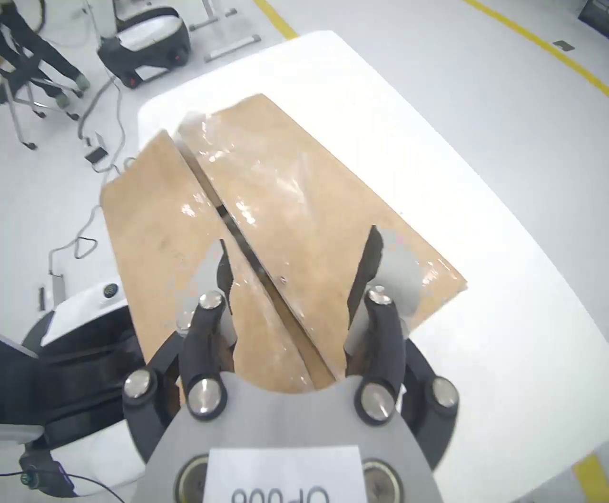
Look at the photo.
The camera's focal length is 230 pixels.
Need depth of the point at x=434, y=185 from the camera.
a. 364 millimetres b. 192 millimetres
a

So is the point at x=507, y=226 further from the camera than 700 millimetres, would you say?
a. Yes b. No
b

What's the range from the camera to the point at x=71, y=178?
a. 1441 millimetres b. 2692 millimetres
a

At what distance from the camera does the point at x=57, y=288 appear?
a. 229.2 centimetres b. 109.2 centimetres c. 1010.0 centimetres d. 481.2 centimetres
b

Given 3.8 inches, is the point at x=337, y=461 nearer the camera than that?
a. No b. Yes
b

